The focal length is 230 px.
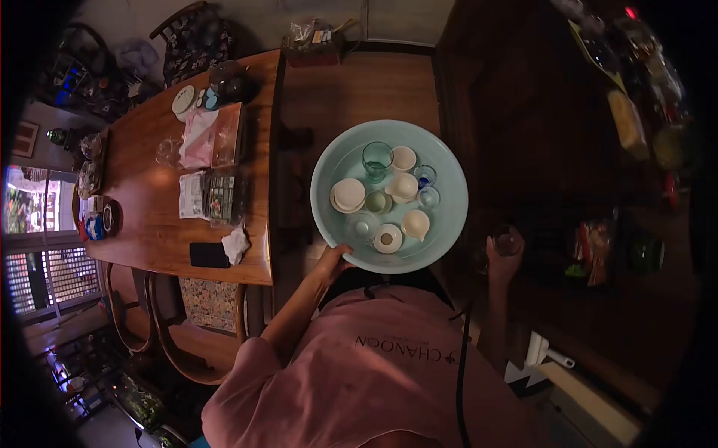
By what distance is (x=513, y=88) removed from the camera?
0.881 metres

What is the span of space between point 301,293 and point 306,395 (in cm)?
28.4

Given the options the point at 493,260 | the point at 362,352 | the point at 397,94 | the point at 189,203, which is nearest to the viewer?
the point at 362,352

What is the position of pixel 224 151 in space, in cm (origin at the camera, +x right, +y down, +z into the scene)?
(-36.4, -19.4, 53.8)

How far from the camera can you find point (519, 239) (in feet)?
1.380

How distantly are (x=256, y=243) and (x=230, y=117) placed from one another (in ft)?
1.227

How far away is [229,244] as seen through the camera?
0.590m

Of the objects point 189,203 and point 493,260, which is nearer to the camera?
point 493,260

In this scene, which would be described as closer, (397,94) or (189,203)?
(189,203)

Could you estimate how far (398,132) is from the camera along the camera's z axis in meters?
0.581

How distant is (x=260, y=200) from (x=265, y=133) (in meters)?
0.205

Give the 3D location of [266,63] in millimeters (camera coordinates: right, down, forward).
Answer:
(-310, -545, 604)

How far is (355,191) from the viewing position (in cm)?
61.2

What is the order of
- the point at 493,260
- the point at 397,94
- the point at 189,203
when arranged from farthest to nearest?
the point at 397,94
the point at 189,203
the point at 493,260

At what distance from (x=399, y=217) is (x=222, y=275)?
570 millimetres

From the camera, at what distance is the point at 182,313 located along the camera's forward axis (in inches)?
33.88

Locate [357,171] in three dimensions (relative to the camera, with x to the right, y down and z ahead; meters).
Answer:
(0.002, -0.153, 0.680)

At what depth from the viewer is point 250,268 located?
62.0cm

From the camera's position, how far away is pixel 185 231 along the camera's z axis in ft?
2.032

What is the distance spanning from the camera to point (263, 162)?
0.618 meters

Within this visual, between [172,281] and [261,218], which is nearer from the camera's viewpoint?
[261,218]

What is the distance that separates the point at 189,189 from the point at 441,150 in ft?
2.355

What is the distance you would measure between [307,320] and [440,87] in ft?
4.934
